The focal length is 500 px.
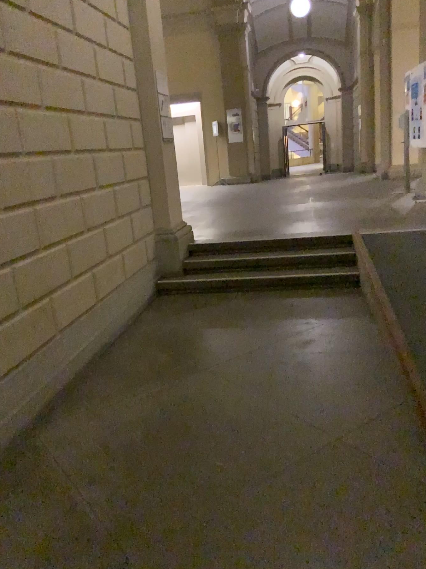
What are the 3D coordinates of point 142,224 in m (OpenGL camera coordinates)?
(-0.70, 0.59, -4.97)

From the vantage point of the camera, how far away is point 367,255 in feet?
14.9

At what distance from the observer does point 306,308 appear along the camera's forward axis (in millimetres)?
4407

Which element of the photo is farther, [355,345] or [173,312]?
[173,312]

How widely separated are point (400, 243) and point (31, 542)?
160 inches

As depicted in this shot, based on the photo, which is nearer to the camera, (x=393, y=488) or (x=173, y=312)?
(x=393, y=488)

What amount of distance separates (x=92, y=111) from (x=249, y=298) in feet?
7.12

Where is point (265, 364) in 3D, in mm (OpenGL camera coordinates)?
(351, -534, -3353)

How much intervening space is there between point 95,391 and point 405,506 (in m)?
1.94

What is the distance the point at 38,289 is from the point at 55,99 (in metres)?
1.26

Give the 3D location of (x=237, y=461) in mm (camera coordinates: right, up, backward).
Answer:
(112, -818, -2331)

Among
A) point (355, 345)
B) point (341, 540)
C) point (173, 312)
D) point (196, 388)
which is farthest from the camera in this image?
point (173, 312)

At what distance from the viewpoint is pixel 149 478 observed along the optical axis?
226 cm

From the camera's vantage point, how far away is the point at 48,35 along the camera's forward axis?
125 inches

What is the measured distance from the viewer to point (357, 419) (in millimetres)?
2595

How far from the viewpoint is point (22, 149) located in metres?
2.81

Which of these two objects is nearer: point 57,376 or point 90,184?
point 57,376

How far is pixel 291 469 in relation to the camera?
2.25m

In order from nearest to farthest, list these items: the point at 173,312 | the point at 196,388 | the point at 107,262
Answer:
the point at 196,388, the point at 107,262, the point at 173,312

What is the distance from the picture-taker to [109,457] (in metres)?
2.45

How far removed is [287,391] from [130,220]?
238 cm

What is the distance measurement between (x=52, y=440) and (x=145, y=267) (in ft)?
8.28

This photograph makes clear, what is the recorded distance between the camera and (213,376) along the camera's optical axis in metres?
3.25
